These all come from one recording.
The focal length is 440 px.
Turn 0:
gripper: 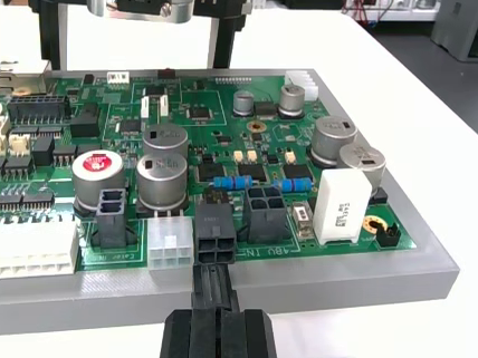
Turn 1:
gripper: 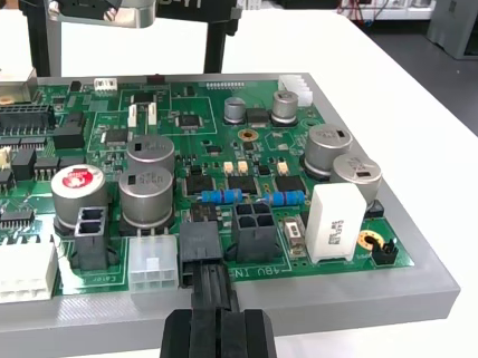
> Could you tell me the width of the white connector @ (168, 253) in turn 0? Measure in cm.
1.4 cm
